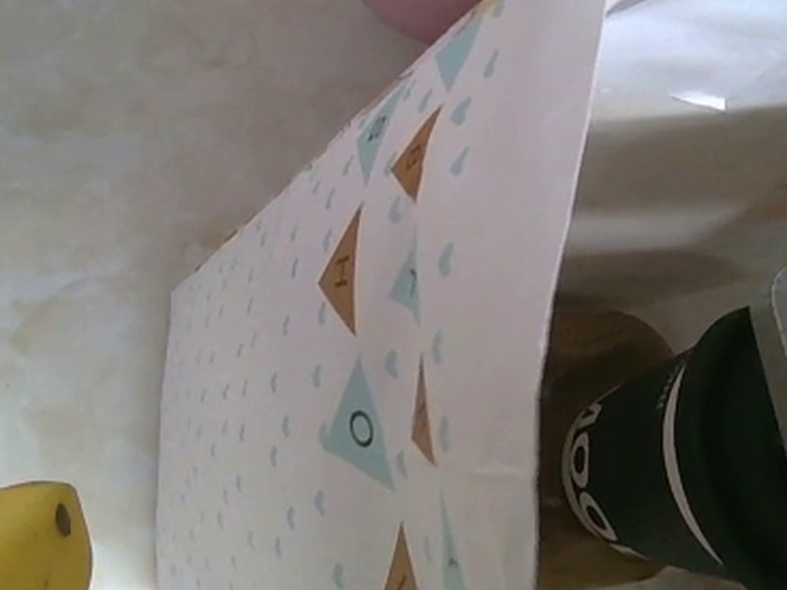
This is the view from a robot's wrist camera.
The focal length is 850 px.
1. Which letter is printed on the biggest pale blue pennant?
The letter O
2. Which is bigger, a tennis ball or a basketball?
A basketball is bigger than a tennis ball.
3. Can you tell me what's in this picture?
A white paper item printed with a lettered bunting pattern and small blue drops stands on a pale surface, with a dark container with white lettering on the right, something yellow at the lower left and something pink at the top.
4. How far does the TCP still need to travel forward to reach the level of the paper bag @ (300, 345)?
0.077 m along the approach axis.
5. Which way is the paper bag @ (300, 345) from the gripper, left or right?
That's left.
